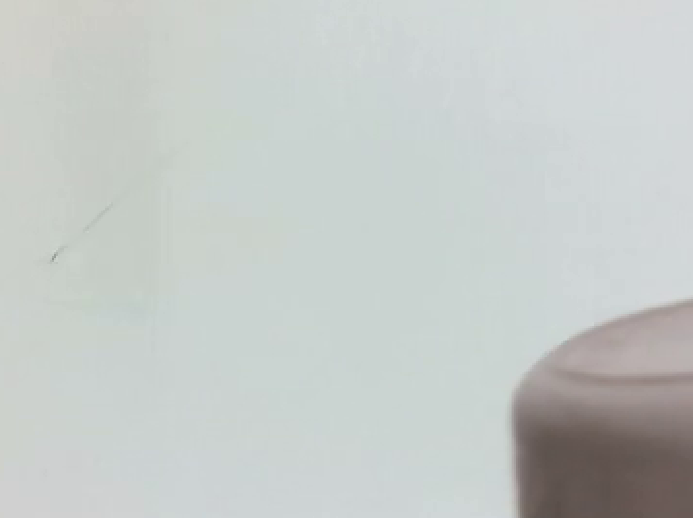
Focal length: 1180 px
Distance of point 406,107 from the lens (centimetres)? Roughly 56.1 cm.
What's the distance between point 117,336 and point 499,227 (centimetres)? roughly 20.7 cm
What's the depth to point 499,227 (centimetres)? 57.7 cm or so.
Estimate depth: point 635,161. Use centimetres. 55.9 cm from the camera.
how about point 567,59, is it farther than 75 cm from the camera No.
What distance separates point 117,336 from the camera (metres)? It's 0.618 m away.
